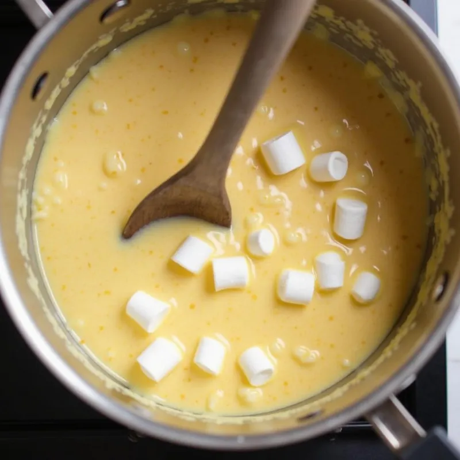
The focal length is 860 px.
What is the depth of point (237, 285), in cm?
42.5
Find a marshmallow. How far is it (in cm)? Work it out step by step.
Location: (283, 153)
Edge pixels: (263, 143), (304, 164)
Apparent span = sqrt((304 - 263)**2 + (164 - 143)**2) = 46 px
Physical span ~ 2.2 cm
Depth = focal length * physical span / apparent span = 860 * 2.2 / 46 = 41.1 cm
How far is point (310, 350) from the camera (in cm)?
43.1
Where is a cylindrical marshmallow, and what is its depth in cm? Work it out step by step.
Location: (160, 359)
Edge pixels: (144, 372), (175, 344)
Apparent span = sqrt((175 - 144)**2 + (372 - 344)**2) = 42 px
Physical span ~ 2.1 cm
Depth = focal length * physical span / apparent span = 860 * 2.1 / 42 = 43.0 cm
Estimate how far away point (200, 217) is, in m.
0.430
